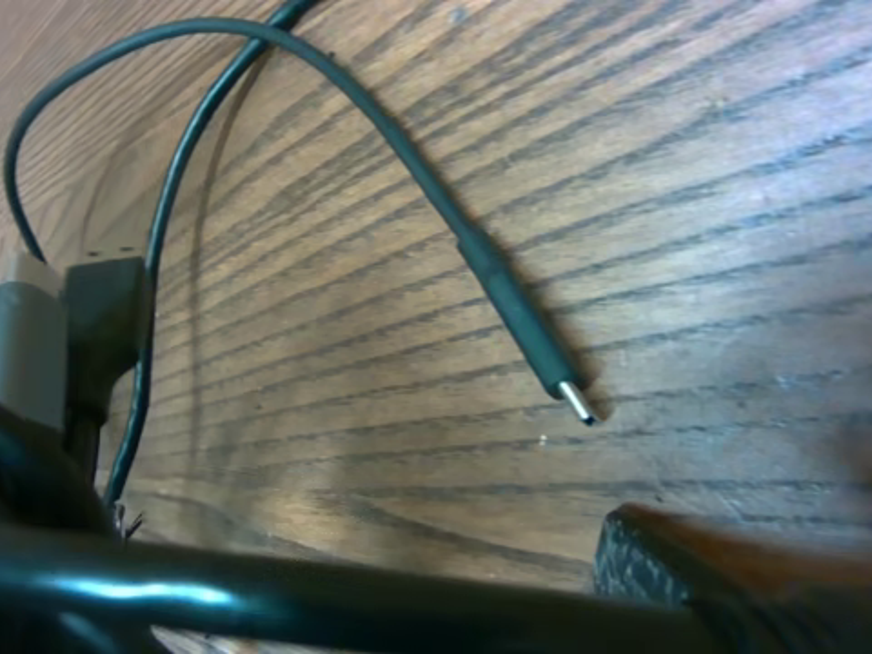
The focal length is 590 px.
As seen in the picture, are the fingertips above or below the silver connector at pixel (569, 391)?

below

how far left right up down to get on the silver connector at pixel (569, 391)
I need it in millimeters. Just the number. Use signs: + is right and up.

[+35, +18]

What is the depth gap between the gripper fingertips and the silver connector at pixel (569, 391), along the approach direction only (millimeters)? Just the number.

16

